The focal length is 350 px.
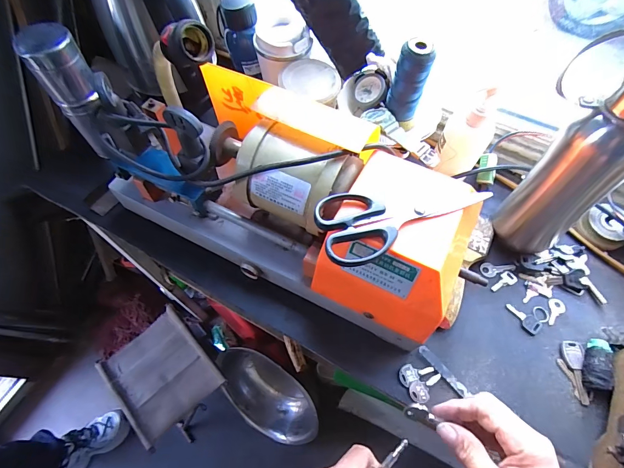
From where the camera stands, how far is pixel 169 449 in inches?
40.17

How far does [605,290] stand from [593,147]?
0.777 ft

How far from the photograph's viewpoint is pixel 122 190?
18.01 inches

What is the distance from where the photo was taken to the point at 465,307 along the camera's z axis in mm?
449

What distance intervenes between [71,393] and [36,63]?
109.2 centimetres

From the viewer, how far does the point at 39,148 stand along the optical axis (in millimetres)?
875

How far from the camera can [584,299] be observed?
462mm

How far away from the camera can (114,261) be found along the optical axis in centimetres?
108.8

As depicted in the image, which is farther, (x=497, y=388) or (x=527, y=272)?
(x=527, y=272)

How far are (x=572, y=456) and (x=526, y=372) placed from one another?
8.8 cm

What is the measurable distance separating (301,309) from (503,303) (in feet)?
0.870

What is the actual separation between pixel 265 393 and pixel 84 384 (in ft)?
1.932

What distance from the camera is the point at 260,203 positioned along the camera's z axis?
0.388 m

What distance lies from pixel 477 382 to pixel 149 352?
2.740 feet

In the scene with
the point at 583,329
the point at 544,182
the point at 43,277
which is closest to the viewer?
the point at 544,182

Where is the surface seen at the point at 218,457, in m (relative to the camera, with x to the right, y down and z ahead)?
(-0.281, 0.673, 1.048)

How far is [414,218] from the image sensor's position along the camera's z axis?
320mm

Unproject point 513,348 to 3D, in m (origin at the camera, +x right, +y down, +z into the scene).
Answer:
(0.248, 0.142, 0.430)

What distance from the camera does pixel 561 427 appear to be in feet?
1.281

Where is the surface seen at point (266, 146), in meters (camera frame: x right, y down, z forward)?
(-0.047, -0.089, 0.356)

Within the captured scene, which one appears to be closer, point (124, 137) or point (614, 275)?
point (124, 137)

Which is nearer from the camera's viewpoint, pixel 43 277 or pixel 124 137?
pixel 124 137

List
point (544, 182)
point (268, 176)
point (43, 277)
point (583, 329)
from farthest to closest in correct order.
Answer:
point (43, 277) > point (583, 329) > point (544, 182) > point (268, 176)
